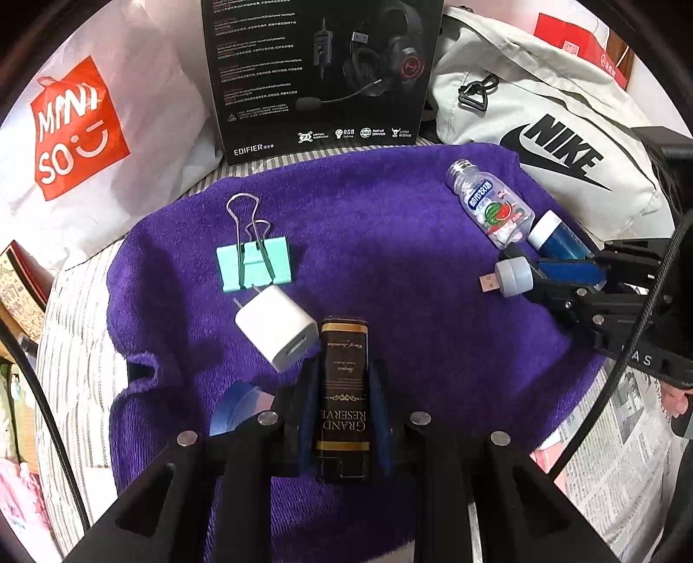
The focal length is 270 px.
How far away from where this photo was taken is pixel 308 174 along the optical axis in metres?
0.168

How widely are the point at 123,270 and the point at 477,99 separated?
344 mm

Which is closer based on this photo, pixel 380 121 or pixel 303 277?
pixel 303 277

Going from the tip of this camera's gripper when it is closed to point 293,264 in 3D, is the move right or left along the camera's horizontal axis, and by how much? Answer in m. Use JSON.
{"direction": "left", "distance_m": 0.030}

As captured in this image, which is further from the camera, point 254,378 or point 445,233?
point 445,233

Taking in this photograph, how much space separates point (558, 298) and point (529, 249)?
0.222 ft

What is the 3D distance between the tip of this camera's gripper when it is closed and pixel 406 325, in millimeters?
42

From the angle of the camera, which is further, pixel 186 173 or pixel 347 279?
pixel 186 173

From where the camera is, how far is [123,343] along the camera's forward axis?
93mm

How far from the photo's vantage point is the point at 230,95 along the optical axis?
0.532 ft

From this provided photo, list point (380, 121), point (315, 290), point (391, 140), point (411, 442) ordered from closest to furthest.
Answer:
point (411, 442)
point (315, 290)
point (380, 121)
point (391, 140)

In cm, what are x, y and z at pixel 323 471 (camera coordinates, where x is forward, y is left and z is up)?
(9.0, 0.8, -6.8)

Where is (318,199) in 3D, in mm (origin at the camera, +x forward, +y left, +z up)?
(180, 18, 73)

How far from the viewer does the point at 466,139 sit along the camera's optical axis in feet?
0.771

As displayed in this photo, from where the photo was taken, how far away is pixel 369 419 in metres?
0.102

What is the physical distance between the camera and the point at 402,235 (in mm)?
175

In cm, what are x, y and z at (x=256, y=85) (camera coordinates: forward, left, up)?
(16.3, 7.3, 18.4)

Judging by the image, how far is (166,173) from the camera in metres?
0.166

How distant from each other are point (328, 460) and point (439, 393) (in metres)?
0.065

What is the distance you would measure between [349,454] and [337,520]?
0.038 meters

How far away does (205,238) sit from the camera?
0.156 m

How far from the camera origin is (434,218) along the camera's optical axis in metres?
0.187

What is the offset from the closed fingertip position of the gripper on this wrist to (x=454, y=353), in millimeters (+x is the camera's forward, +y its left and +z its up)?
(3, -61, 6)

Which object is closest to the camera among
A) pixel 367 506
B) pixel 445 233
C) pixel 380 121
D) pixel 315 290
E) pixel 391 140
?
pixel 367 506

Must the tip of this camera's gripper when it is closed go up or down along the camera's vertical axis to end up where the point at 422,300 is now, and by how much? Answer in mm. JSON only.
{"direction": "up", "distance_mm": 35}

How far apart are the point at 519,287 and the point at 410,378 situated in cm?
9.1

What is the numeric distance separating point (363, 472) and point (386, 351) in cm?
6.2
